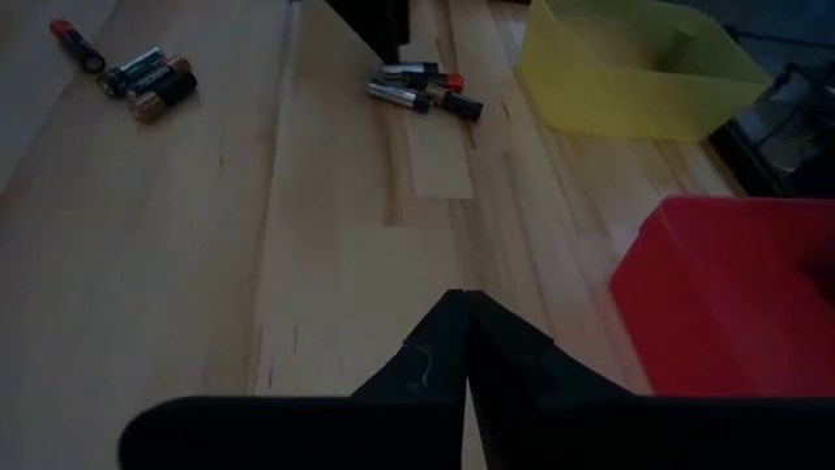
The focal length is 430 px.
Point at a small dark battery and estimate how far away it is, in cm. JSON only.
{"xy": [453, 102], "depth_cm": 33.4}
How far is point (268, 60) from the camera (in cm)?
33.7
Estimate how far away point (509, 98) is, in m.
0.370
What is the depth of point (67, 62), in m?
0.293
